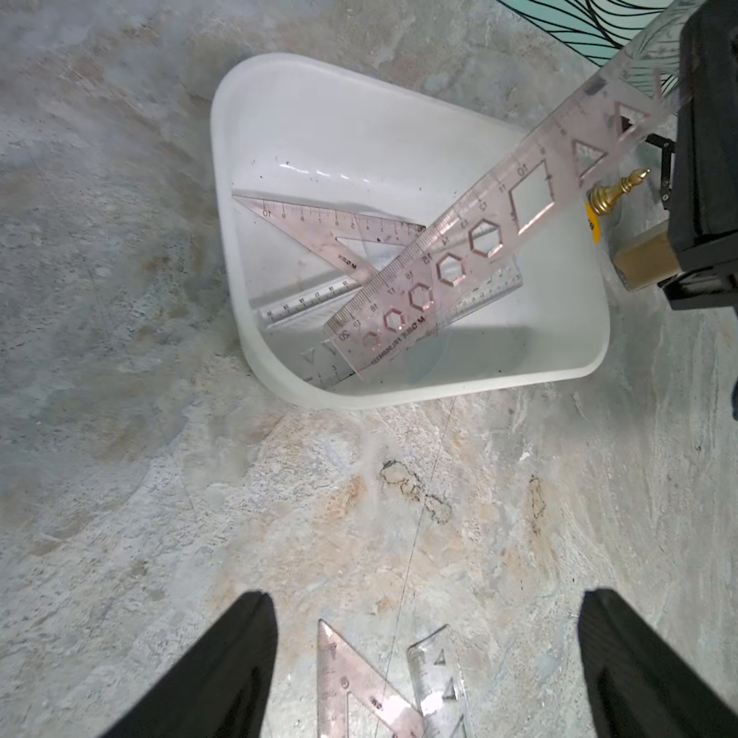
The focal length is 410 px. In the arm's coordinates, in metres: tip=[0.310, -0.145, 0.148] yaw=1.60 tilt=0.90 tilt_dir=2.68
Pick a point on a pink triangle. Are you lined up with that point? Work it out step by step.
Pink triangle: at (350, 684)
Where the gripper would land if lowered vertically: (286, 555)
Error right in the picture: about 0.038 m
Error up in the picture: about -0.060 m
Picture right, in the arm's axes = (cos(yaw), sin(yaw)) = (cos(1.60), sin(1.60)) = (-0.029, 1.000)
Picture up, in the arm's axes = (-sin(yaw), cos(yaw)) = (-1.000, -0.029)
Move = error right * picture right + error up * picture up = 0.038 * (-0.029, 1.000) + (-0.060) * (-1.000, -0.029) = (0.059, 0.040) m
Target = tip + move = (0.310, -0.145) + (0.059, 0.040) = (0.369, -0.105) m
Length of the move = sqrt(0.059^2 + 0.040^2) = 0.071 m
Lined up (within 0.02 m)? 0.071 >= 0.02, so no
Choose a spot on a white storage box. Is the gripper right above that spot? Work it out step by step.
White storage box: at (225, 186)
Where the gripper would land if lowered vertically: (286, 555)
Error right in the picture: about -0.053 m
Error up in the picture: about 0.138 m
Picture right, in the arm's axes = (cos(yaw), sin(yaw)) = (cos(1.60), sin(1.60)) = (-0.029, 1.000)
Picture up, in the arm's axes = (-sin(yaw), cos(yaw)) = (-1.000, -0.029)
Move = error right * picture right + error up * picture up = -0.053 * (-0.029, 1.000) + 0.138 * (-1.000, -0.029) = (-0.136, -0.057) m
Target = tip + move = (0.310, -0.145) + (-0.136, -0.057) = (0.174, -0.202) m
Length of the move = sqrt((-0.136)^2 + (-0.057)^2) = 0.147 m
Lined up (within 0.02 m)? 0.147 >= 0.02, so no
